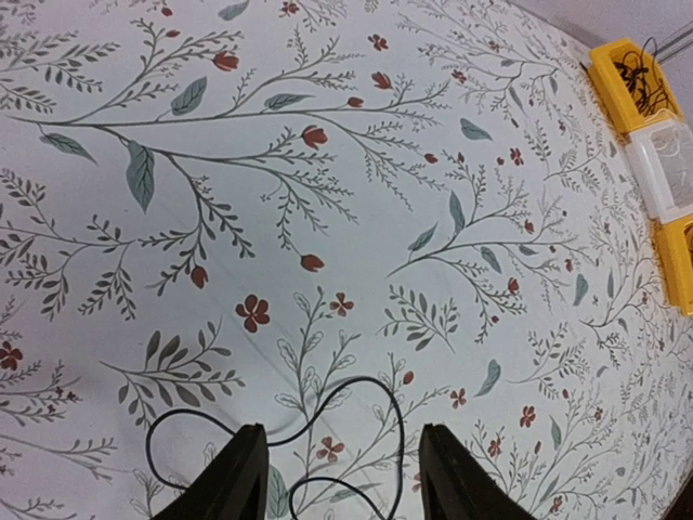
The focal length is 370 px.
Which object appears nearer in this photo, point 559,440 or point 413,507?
point 413,507

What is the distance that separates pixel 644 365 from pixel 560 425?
0.176 m

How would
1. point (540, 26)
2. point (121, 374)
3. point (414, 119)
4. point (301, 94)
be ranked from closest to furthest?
1. point (121, 374)
2. point (301, 94)
3. point (414, 119)
4. point (540, 26)

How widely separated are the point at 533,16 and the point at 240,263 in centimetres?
48.1

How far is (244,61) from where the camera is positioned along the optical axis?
201mm

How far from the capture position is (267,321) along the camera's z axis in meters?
0.174

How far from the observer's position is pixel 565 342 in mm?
249

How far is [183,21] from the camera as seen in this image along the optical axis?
191 mm

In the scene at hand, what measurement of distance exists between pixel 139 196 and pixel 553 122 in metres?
0.361

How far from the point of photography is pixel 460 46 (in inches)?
11.17

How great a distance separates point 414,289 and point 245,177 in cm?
11.2

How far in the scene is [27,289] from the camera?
5.17 inches

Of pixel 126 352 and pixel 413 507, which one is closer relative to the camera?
pixel 126 352

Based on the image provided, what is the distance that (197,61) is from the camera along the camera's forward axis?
0.189 metres

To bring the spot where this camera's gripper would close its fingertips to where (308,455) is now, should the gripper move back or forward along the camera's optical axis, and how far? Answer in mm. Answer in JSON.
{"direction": "forward", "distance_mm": 71}

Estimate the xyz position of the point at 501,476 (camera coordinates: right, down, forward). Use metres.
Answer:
(0.107, 0.148, 0.202)

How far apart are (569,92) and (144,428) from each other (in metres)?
0.492

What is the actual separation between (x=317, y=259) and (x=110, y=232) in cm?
10.6

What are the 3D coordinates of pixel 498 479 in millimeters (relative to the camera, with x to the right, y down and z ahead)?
(104, 150, 200)

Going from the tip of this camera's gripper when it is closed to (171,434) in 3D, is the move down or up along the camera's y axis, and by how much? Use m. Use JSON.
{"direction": "down", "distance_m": 0.031}

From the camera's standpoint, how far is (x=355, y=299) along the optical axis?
0.632ft

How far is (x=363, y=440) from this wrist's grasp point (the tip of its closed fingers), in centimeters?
9.5

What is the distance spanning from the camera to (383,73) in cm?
23.9

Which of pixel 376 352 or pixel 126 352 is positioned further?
pixel 376 352

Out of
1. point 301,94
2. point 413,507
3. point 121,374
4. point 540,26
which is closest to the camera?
point 121,374

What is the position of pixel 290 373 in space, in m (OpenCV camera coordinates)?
(-0.025, 0.057, 0.172)

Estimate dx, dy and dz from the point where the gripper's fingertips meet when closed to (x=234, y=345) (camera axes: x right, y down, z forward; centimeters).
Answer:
(-5.1, -1.0, 7.1)
